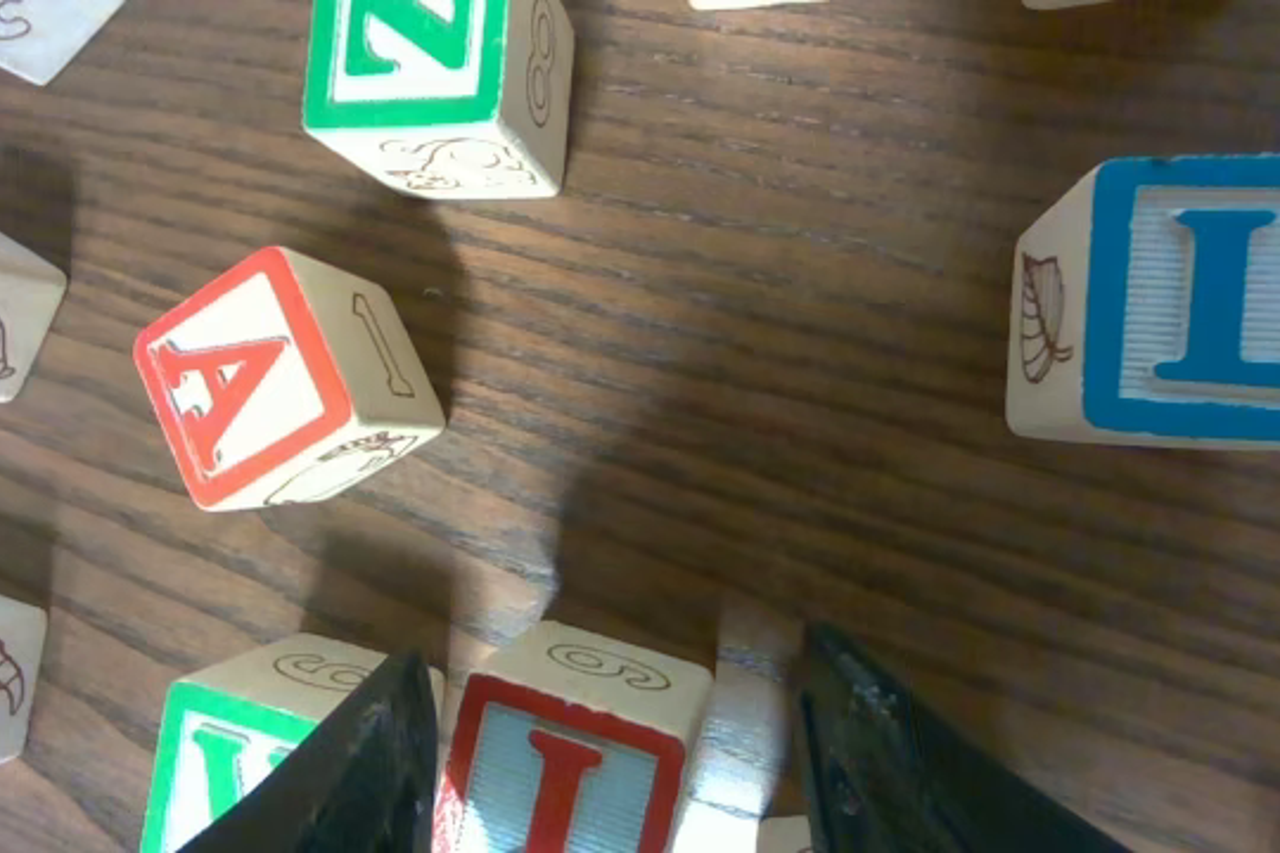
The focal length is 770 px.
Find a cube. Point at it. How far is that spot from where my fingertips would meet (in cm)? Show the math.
Where the fingertips would meet: pixel (593, 705), depth ~ 9.5 cm
Cube: pixel (295, 401), depth ~ 10.6 cm
Ahead = object depth - fingertip depth = 10.6 - 9.5 = 1.1 cm
Right of the fingertips ~ -4.1 cm
Down from the fingertips ~ -3.8 cm
Total distance = sqrt(ahead**2 + right**2 + down**2) = sqrt(1.1**2 + (-4.1)**2 + (-3.8)**2) = 5.7 cm
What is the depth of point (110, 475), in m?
0.150
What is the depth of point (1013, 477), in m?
0.111
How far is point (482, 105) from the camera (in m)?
0.101
